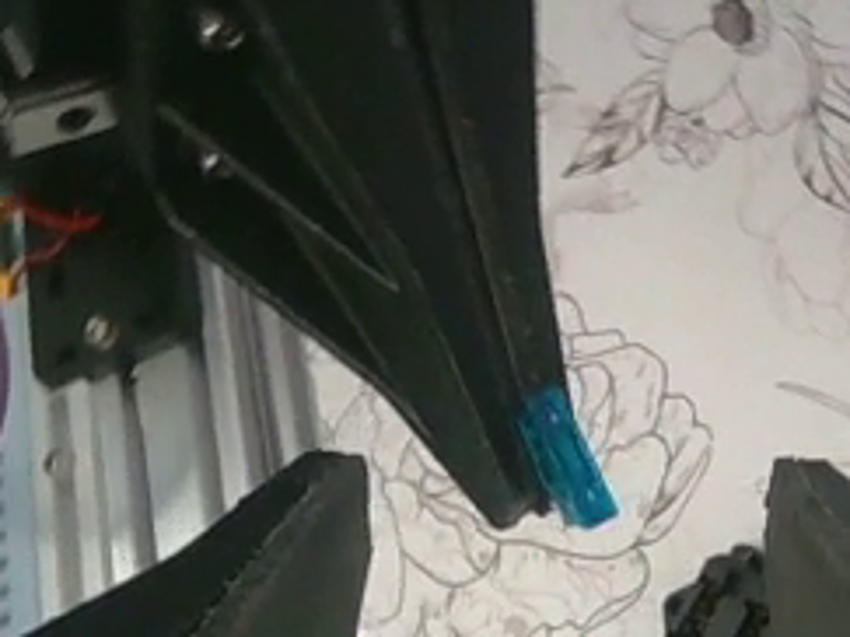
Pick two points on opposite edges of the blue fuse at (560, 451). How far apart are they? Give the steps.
True span ≈ 2.0 cm
Opposite edges: (536, 399), (594, 526)
Span in the image = sqrt((594 - 536)^2 + (526 - 399)^2) = 140 px
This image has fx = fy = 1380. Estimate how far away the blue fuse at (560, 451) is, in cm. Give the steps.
Distance = focal length * true span / span in the image = 1380 * 2.0 / 140 = 19.7 cm
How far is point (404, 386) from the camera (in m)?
0.21
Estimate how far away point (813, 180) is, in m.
0.46
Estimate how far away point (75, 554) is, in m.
0.50
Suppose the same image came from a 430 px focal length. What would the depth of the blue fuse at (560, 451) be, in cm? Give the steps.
Distance = focal length * true span / span in the image = 430 * 2.0 / 140 = 6.1 cm
